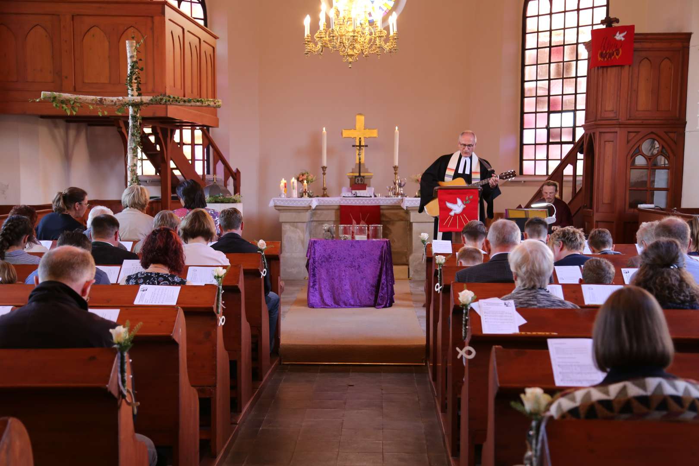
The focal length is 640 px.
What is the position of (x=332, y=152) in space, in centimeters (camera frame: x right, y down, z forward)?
(-33, -154, 1228)

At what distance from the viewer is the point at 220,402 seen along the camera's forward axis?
3.53 metres

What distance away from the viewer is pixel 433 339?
4.94m

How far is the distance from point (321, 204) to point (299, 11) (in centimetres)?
409

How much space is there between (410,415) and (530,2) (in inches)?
363

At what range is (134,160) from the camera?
5.88 meters

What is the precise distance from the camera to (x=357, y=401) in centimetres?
454

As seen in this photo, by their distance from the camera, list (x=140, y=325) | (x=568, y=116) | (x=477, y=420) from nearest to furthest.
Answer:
1. (x=140, y=325)
2. (x=477, y=420)
3. (x=568, y=116)

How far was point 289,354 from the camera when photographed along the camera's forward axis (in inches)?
218

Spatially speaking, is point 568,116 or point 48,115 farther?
point 568,116

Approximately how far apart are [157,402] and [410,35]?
33.9ft

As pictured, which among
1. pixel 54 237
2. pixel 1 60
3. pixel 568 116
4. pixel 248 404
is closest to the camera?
pixel 248 404

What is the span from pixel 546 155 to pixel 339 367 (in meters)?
7.49

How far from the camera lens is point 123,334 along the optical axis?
218 centimetres

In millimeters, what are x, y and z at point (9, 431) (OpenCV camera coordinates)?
(-815, 477, 1546)

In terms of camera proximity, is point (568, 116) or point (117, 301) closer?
point (117, 301)

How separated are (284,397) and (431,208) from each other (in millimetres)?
2944

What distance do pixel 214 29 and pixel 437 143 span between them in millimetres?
4587

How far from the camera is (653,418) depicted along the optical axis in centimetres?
170

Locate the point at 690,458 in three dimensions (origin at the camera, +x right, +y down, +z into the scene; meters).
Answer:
(0.88, 0.58, 1.66)

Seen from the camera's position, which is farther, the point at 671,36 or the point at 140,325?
the point at 671,36

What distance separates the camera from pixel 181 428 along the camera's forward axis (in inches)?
115

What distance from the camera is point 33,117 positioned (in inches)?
351
